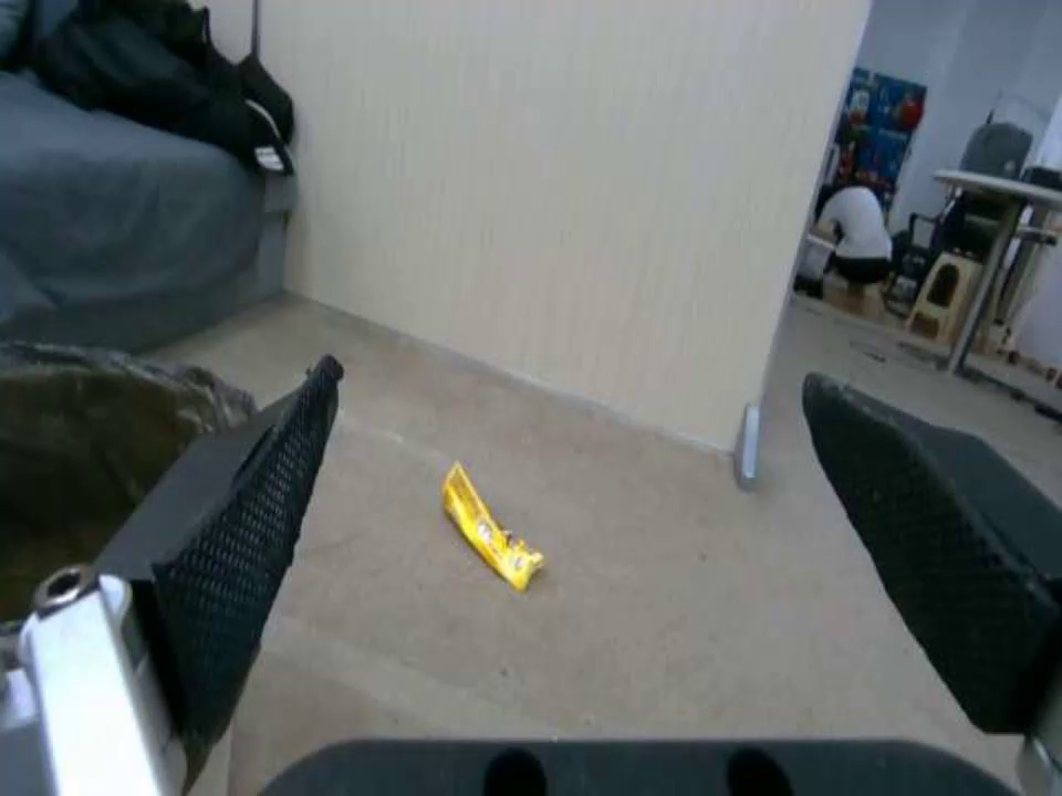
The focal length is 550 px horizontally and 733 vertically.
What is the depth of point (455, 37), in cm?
121.0
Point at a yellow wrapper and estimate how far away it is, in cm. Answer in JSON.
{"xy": [490, 543], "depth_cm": 78.6}
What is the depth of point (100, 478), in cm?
44.0
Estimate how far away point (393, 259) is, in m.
1.36
